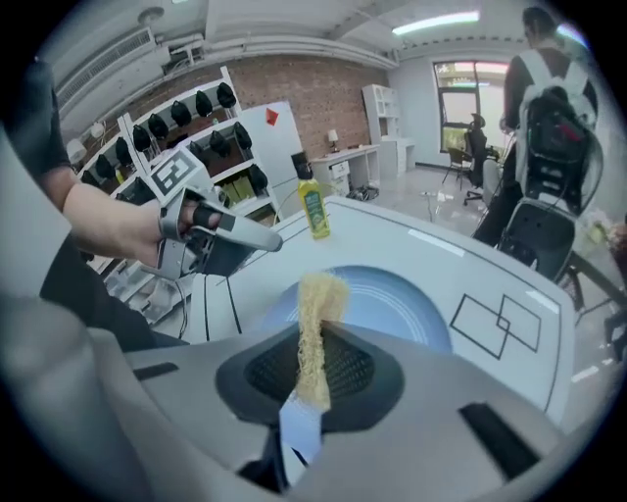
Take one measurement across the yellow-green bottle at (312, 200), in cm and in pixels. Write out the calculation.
Actual size ≈ 17.8 cm
Endpoints: (300, 164), (324, 236)
Apparent size = √((324 − 300)² + (236 − 164)²) = 76 px
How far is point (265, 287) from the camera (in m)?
0.306
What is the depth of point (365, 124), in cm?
244.5
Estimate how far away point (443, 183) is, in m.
2.059
